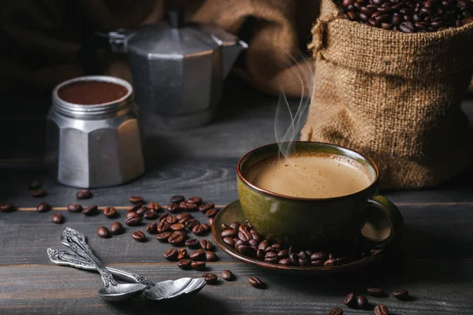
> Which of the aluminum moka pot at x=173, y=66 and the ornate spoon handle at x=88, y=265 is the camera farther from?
The aluminum moka pot.
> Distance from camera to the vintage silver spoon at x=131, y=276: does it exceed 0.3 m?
Yes.
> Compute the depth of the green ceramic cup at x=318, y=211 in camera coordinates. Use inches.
25.6 in.
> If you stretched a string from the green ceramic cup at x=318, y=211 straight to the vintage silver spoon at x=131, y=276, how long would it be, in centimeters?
13.6 cm.
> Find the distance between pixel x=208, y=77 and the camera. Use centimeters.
91.3 cm.
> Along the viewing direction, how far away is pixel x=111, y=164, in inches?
31.7 in.
